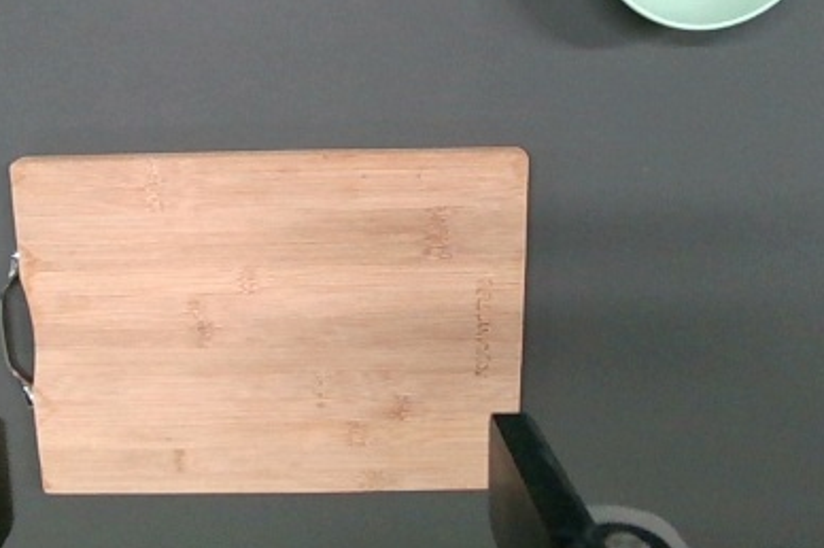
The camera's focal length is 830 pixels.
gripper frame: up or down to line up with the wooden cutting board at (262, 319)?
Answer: down
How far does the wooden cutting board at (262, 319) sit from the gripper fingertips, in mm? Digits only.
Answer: 384
